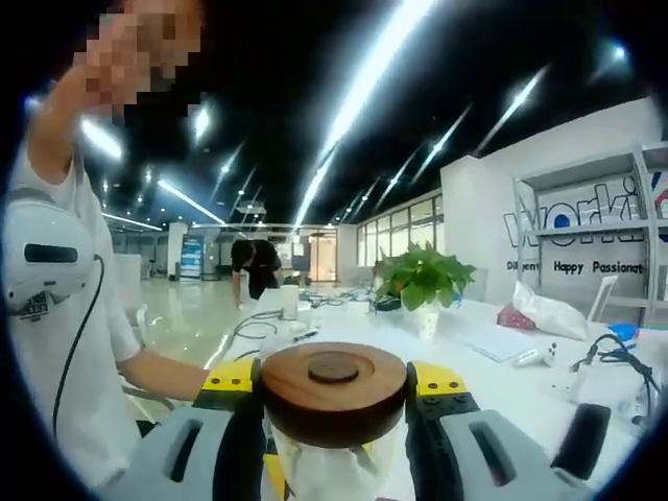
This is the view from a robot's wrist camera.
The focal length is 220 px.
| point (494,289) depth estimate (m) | 2.5 |
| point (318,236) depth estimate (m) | 5.7 |
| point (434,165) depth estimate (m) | 3.6 |
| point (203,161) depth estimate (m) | 3.2 |
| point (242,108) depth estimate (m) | 2.1 |
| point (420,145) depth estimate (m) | 3.1 |
